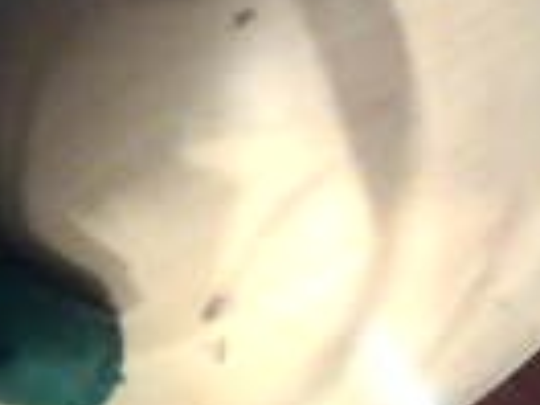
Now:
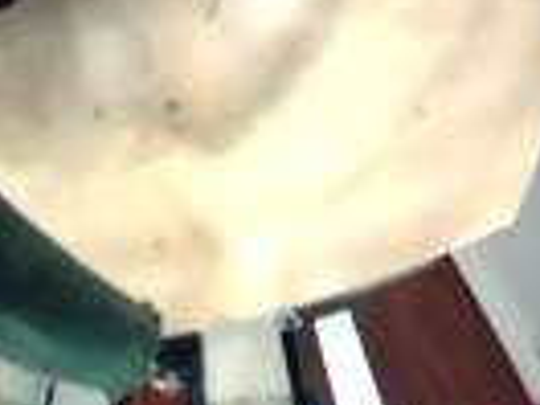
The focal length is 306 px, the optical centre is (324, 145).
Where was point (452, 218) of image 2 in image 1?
[538, 333]
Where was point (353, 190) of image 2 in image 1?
[434, 388]
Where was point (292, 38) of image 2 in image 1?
[316, 344]
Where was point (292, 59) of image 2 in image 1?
[324, 358]
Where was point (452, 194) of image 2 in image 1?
[537, 320]
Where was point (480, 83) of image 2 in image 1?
out of view
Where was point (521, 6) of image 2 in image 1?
out of view
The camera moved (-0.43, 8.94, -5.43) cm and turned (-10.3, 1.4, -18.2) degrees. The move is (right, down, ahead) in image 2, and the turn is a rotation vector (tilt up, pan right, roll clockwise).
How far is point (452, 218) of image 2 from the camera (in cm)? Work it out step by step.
Match in image 1: (538, 333)
Lens distortion: too large to triangulate
Depth ≈ 27.4 cm
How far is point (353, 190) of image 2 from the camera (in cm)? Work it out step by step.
Match in image 1: (434, 388)
Lens distortion: too large to triangulate
Depth ≈ 21.6 cm
